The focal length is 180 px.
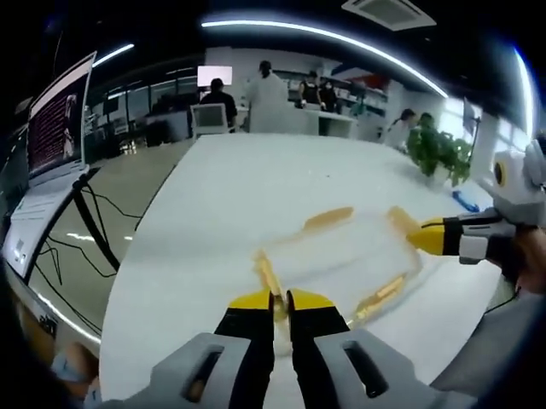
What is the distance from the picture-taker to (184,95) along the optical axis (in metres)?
2.94

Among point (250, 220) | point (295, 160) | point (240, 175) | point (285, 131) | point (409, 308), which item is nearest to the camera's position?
point (409, 308)

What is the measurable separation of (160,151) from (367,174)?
133.95 inches

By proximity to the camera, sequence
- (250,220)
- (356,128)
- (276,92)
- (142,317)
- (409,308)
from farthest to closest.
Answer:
(356,128)
(276,92)
(250,220)
(409,308)
(142,317)

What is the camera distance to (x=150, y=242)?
11.30 inches

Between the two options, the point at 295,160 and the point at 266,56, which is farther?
the point at 266,56

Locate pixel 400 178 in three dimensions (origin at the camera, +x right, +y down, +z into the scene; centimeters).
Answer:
(51.2, -11.4, 63.2)

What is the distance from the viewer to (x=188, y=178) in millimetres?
502

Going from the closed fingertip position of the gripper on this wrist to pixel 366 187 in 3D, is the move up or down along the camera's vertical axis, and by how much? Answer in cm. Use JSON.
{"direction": "up", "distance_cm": 10.7}

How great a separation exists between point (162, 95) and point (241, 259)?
169.37 inches

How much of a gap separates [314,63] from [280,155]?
3896mm

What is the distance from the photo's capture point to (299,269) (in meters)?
0.25

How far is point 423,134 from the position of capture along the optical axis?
552 mm

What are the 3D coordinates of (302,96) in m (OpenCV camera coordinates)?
(0.474, -2.161, 3.110)

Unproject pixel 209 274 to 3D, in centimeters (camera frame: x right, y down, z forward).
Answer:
(-10.6, 10.6, 25.0)

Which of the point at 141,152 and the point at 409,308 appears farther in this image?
the point at 141,152

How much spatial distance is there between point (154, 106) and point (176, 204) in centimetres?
411.1

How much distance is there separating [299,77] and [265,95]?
2240mm

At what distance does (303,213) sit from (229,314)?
330 mm

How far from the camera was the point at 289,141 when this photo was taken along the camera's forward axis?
891 mm

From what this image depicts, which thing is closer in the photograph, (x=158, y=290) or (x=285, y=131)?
(x=158, y=290)

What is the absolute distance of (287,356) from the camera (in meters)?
0.16

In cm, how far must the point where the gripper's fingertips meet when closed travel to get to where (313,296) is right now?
3.9

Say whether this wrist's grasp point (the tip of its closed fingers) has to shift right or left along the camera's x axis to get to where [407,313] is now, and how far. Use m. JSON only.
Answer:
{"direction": "right", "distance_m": 0.203}

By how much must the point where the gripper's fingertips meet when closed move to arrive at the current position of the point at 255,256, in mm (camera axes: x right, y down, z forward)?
(-35, 33, 163)

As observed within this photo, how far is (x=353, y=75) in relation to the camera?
3.24 meters

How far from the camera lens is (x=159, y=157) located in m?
2.53
